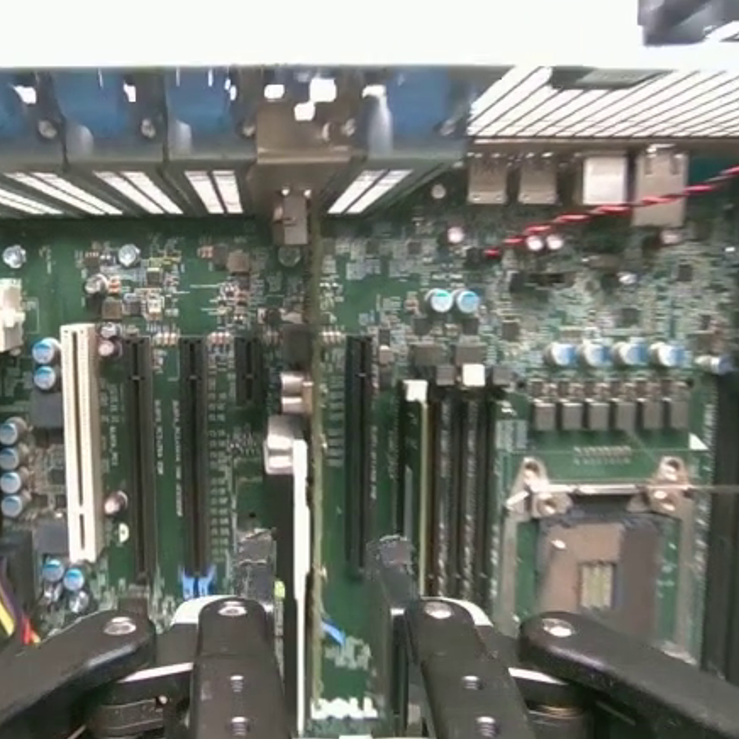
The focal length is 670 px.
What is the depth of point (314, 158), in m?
0.135
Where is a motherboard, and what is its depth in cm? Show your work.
Position in the image: (497, 377)
Edges: (2, 479), (715, 432)
Apparent size = sqrt((715 - 2)^2 + (479 - 432)^2) = 715 px
Physical size ≈ 27.1 cm
Depth = focal length * physical size / apparent size = 670 * 27.1 / 715 = 25.4 cm
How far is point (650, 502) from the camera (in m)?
0.253
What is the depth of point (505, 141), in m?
0.210
